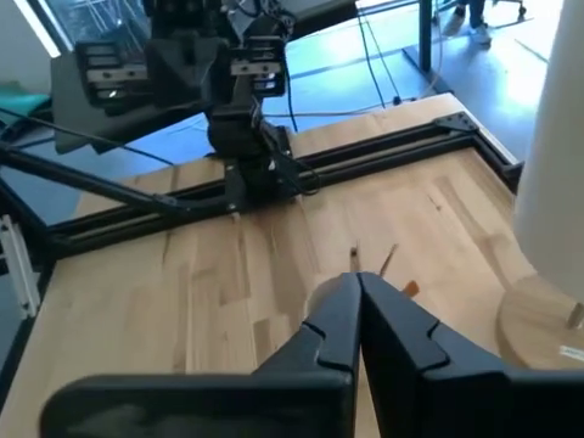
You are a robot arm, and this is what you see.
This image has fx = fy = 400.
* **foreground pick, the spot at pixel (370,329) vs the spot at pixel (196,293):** The spot at pixel (370,329)
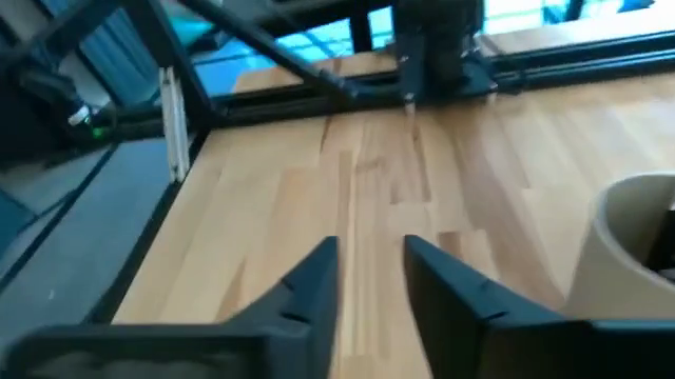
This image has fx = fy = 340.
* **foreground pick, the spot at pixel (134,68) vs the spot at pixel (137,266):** The spot at pixel (137,266)
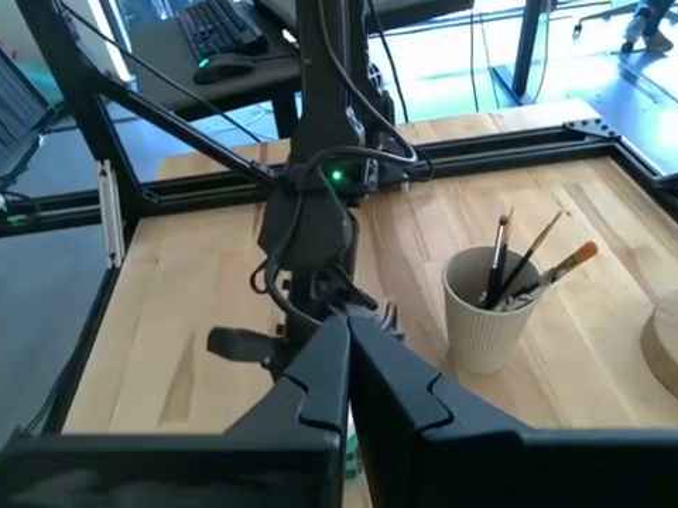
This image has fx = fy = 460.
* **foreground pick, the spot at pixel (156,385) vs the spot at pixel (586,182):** The spot at pixel (156,385)
